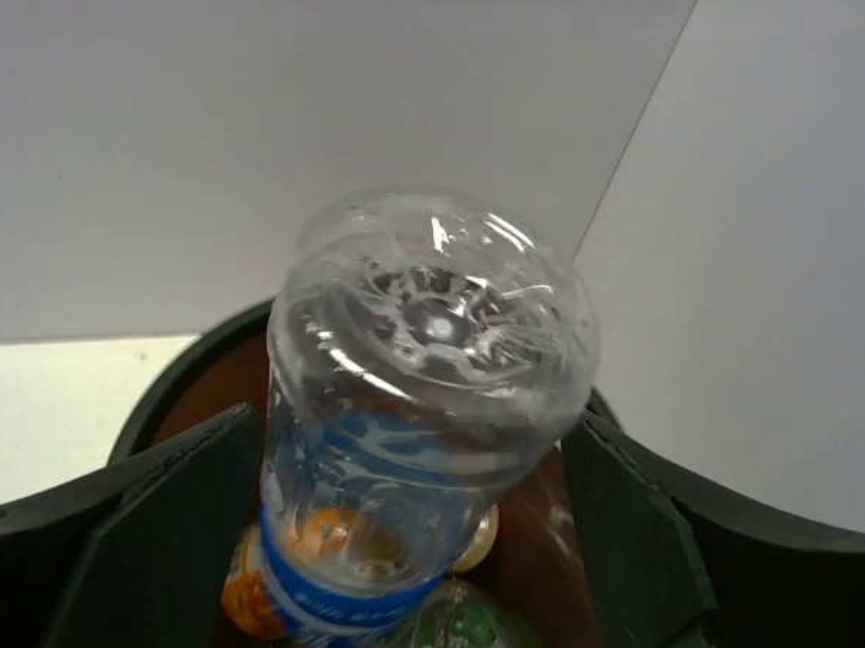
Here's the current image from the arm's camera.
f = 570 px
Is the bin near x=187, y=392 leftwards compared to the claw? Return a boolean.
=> True
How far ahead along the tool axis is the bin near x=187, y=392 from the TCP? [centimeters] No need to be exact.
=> 4 centimetres.
